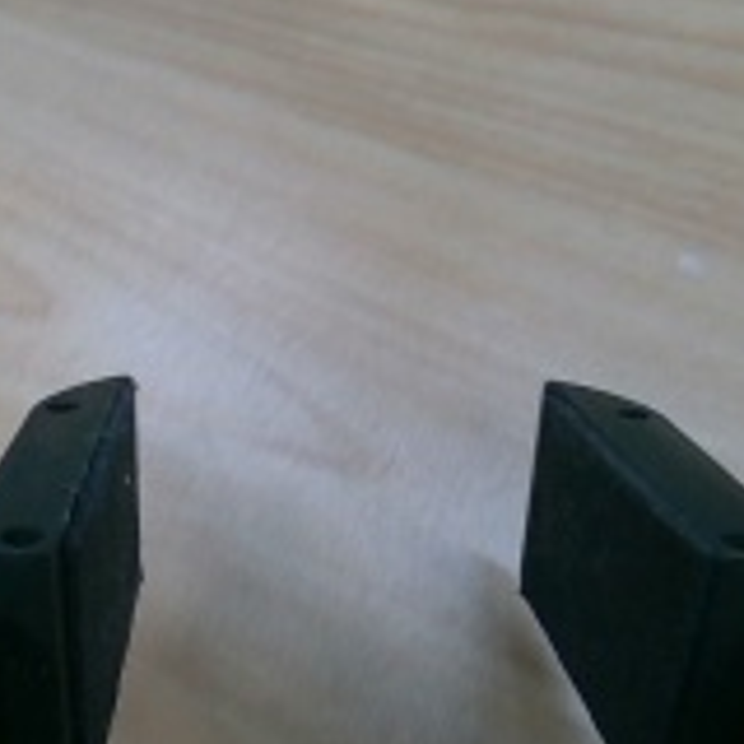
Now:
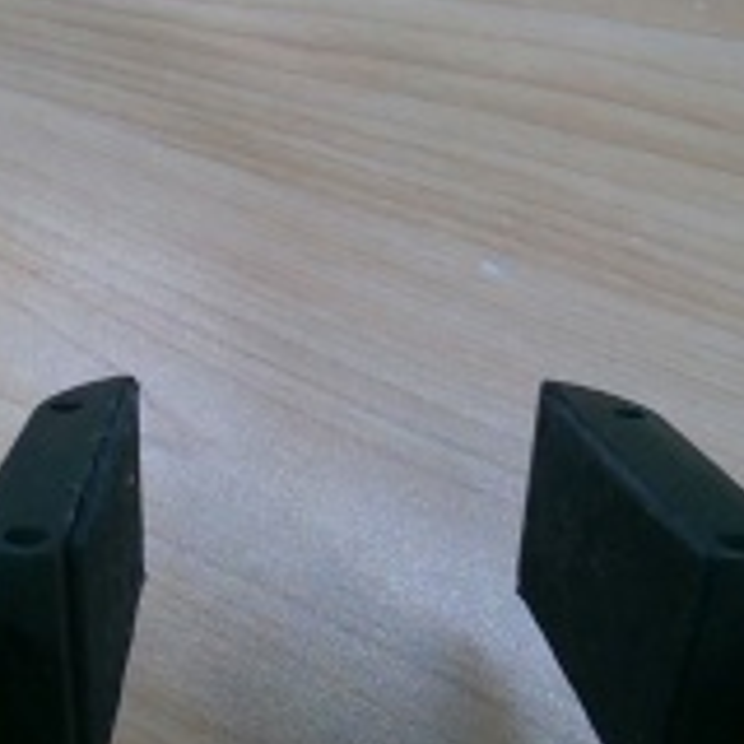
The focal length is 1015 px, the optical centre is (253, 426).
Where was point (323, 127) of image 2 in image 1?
[487, 98]
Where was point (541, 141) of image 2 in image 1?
[736, 113]
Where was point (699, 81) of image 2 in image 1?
out of view
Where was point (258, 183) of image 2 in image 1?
[419, 162]
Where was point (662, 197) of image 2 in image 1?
out of view
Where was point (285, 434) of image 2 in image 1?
[475, 454]
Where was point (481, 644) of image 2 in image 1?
hidden
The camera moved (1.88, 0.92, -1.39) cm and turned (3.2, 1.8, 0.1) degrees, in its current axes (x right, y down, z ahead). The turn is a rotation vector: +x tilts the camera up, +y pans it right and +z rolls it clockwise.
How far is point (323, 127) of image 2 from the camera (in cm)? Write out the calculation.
Same point in image 1: (487, 98)
Lens distortion: small
With the camera's turn undone = (487, 98) rotated by (-3.2, -1.8, -0.1) degrees = (450, 161)
Disparity in x = 450 − 323 = 127 px
Pixels from centre = 450 − 253 = 197 px
Depth = (focal length × move right − pixels from centre × move ahead) ÷ disparity = (1015 × 1.88 − 197 × (-1.39)) ÷ 127 = (1908.2 − (-273.83)) ÷ 127 = 2182.03 ÷ 127 = 17.2 cm
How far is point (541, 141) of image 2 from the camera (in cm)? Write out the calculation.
Same point in image 1: (736, 113)
Lens distortion: small
With the camera's turn undone = (736, 113) rotated by (-3.2, -1.8, -0.1) degrees = (690, 177)
Disparity in x = 690 − 541 = 149 px
Pixels from centre = 690 − 253 = 437 px
Depth = (focal length × move right − pixels from centre × move ahead) ÷ disparity = (1015 × 1.88 − 437 × (-1.39)) ÷ 149 = (1908.2 − (-607.43)) ÷ 149 = 2515.63 ÷ 149 = 16.9 cm
